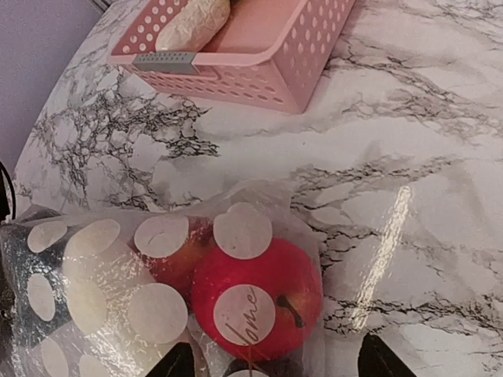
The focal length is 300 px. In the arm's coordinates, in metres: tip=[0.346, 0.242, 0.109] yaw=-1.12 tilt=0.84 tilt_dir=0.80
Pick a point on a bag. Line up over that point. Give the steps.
Bag: at (105, 289)
Going straight down, the gripper lands at: (329, 328)
Offset right in the image ≈ -0.095 m
Offset up in the image ≈ 0.022 m
Image right, in the arm's axes = (cos(yaw), sin(yaw)) = (cos(-1.12), sin(-1.12)) = (0.436, -0.900)
Image up, in the arm's axes = (-sin(yaw), cos(yaw)) = (0.900, 0.436)
Move = offset right * image right + offset up * image up = -0.095 * (0.436, -0.900) + 0.022 * (0.900, 0.436) = (-0.022, 0.095) m
Goal = tip + move = (0.346, 0.242) + (-0.022, 0.095) = (0.324, 0.337) m
Distance to move = sqrt((-0.022)^2 + 0.095^2) = 0.098 m
Lined up already (within 0.02 m)? 0.098 >= 0.02, so no
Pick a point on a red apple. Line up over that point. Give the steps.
Red apple: at (257, 305)
Going straight down, the gripper lands at: (329, 328)
Offset right in the image ≈ -0.019 m
Offset up in the image ≈ 0.018 m
Image right, in the arm's axes = (cos(yaw), sin(yaw)) = (cos(-1.12), sin(-1.12)) = (0.436, -0.900)
Image up, in the arm's axes = (-sin(yaw), cos(yaw)) = (0.900, 0.436)
Move = offset right * image right + offset up * image up = -0.019 * (0.436, -0.900) + 0.018 * (0.900, 0.436) = (0.008, 0.025) m
Goal = tip + move = (0.346, 0.242) + (0.008, 0.025) = (0.354, 0.267) m
Distance to move = sqrt(0.008^2 + 0.025^2) = 0.026 m
Lined up already (within 0.02 m)? 0.026 >= 0.02, so no
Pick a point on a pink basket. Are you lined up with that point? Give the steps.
Pink basket: at (266, 58)
Going straight down, the gripper lands at: (329, 328)
Offset right in the image ≈ -0.010 m
Offset up in the image ≈ 0.156 m
Image right, in the arm's axes = (cos(yaw), sin(yaw)) = (cos(-1.12), sin(-1.12)) = (0.436, -0.900)
Image up, in the arm's axes = (-sin(yaw), cos(yaw)) = (0.900, 0.436)
Move = offset right * image right + offset up * image up = -0.010 * (0.436, -0.900) + 0.156 * (0.900, 0.436) = (0.136, 0.077) m
Goal = tip + move = (0.346, 0.242) + (0.136, 0.077) = (0.482, 0.319) m
Distance to move = sqrt(0.136^2 + 0.077^2) = 0.156 m
Lined up (within 0.02 m)? 0.156 >= 0.02, so no
